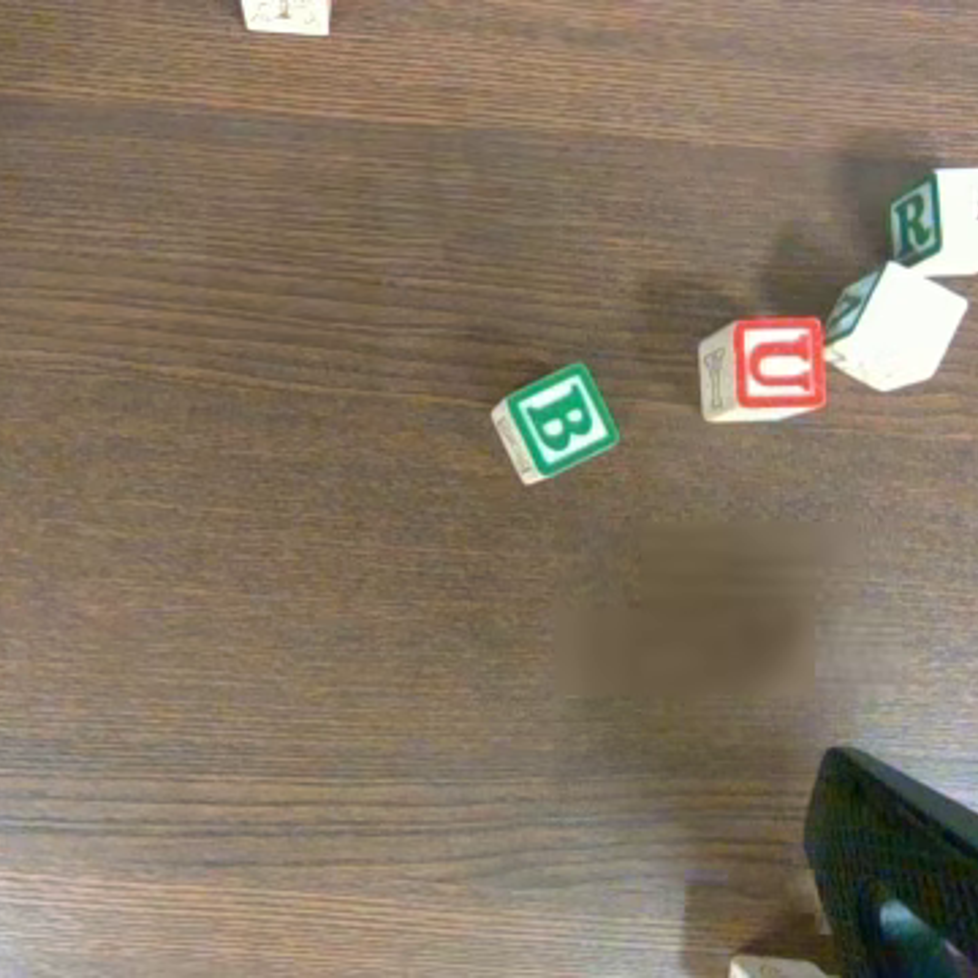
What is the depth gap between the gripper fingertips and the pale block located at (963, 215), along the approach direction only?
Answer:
240 millimeters in the pointing direction.
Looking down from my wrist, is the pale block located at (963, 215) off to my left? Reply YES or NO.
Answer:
NO.
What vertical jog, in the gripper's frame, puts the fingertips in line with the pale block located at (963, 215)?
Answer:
The gripper should go 25 millimeters up.
